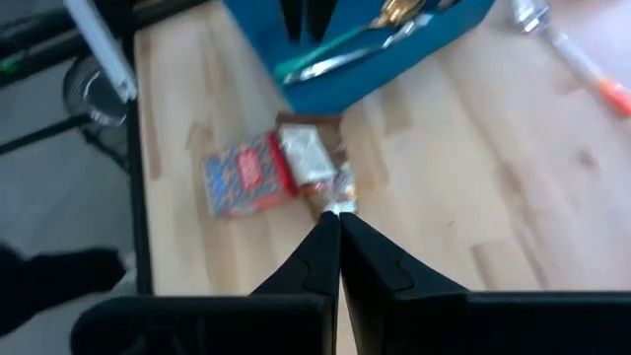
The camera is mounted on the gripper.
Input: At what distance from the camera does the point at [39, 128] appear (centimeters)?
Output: 162.4 cm or so.
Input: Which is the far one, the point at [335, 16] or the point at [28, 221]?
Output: The point at [28, 221], I'd say.
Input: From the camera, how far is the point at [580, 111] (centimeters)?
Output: It's about 30.3 cm away.
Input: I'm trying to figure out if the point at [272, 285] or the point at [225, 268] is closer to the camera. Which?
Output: Closer: the point at [272, 285]
